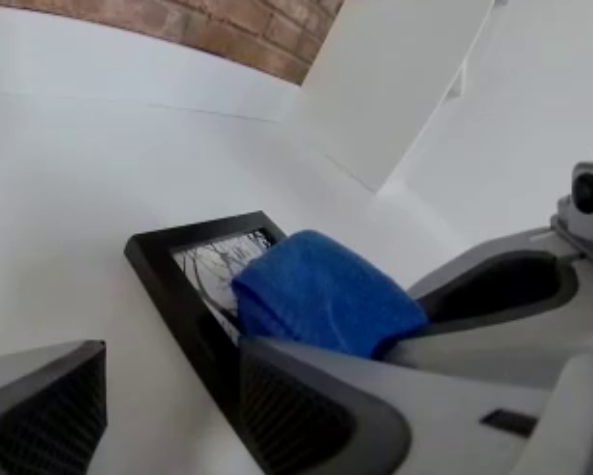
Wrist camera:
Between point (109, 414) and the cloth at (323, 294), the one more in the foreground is point (109, 414).
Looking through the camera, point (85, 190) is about 5.6 inches away.
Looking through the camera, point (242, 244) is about 7.3 inches away.
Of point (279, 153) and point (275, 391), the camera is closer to point (275, 391).
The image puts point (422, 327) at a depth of 4.9 inches.
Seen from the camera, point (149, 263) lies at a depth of 4.8 inches.
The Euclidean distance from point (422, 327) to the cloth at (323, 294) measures 1.6 inches.
